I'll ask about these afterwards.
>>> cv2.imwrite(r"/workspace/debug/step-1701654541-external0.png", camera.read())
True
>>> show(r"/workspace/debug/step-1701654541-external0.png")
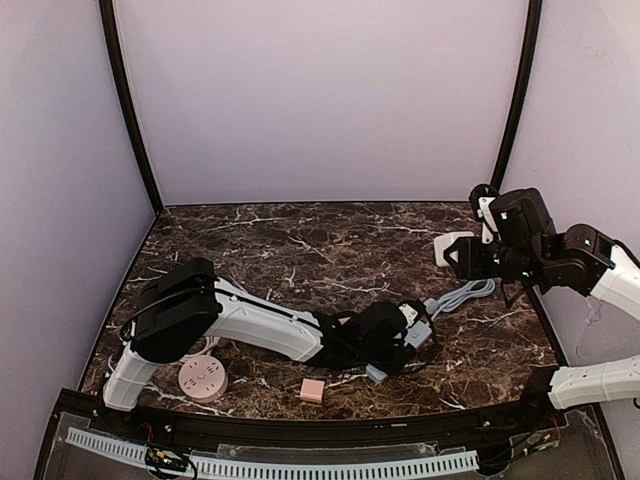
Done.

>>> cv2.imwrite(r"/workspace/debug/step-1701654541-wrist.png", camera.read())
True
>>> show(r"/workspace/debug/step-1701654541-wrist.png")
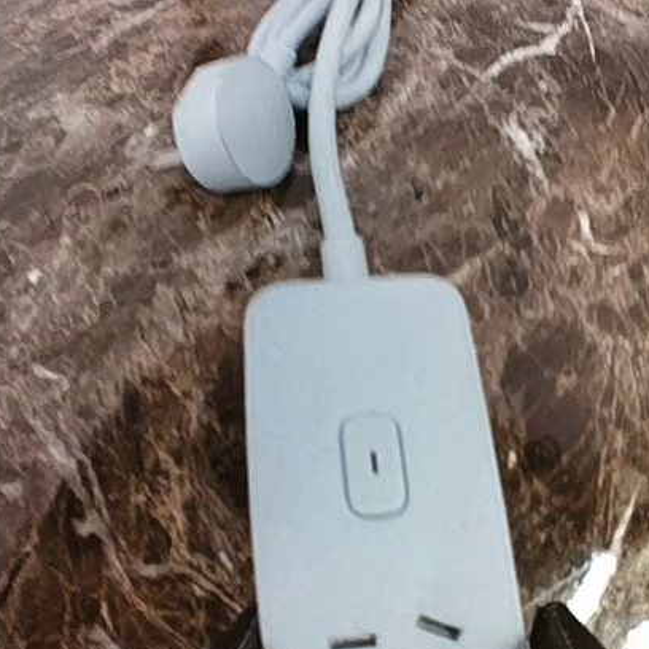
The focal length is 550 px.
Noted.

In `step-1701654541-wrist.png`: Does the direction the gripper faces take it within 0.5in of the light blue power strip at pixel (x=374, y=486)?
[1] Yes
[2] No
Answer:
[2] No
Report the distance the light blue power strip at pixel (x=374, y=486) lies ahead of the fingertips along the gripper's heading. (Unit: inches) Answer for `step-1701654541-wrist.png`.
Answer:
0.4in
